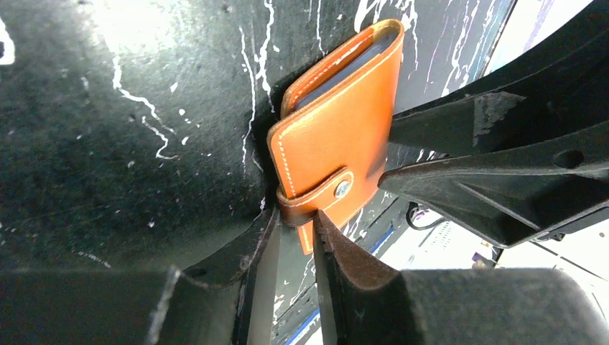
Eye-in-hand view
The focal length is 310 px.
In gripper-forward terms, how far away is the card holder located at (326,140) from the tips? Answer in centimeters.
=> 0.9 cm.
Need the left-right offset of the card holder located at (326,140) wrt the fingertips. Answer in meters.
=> Right 0.013 m.
